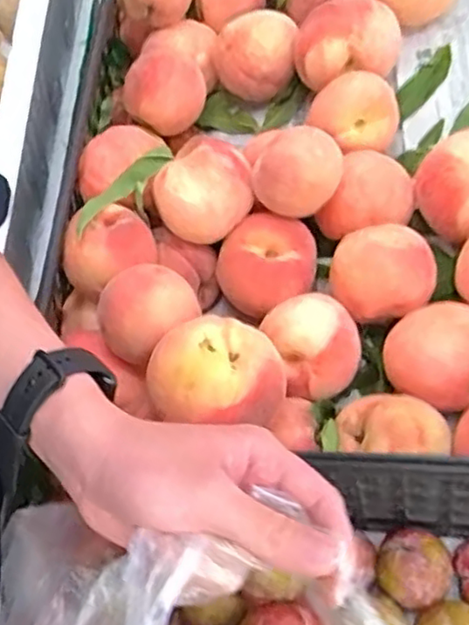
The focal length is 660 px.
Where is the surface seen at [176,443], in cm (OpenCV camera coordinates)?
(-2.6, 5.9, 29.4)

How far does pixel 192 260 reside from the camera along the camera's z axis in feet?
1.724

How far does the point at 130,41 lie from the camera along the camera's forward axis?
0.675m

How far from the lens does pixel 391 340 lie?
470 millimetres

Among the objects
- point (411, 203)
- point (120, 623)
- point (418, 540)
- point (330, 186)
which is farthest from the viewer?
point (411, 203)

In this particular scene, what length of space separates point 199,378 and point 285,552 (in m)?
0.140

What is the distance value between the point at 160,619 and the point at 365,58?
469 mm

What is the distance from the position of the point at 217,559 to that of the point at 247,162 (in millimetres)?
312

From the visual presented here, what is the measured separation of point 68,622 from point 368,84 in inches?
18.06

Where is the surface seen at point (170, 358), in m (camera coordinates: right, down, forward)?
(-0.040, 0.029, 0.401)

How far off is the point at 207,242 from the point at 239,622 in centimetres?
27.0

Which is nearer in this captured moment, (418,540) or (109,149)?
(418,540)

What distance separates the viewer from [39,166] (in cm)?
74.1

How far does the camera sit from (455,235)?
511 mm

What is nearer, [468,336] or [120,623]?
[120,623]

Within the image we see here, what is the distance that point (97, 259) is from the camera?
473mm

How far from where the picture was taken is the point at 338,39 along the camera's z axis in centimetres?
56.3

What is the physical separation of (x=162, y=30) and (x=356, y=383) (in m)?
0.370

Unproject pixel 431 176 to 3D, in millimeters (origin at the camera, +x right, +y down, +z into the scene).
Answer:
(138, -96, 516)

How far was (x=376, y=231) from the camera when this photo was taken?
1.607 ft

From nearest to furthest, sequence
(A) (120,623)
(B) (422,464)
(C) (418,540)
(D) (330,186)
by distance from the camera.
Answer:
(A) (120,623) < (B) (422,464) < (C) (418,540) < (D) (330,186)

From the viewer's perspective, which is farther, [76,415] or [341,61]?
[341,61]

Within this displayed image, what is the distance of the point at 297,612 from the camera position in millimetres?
364
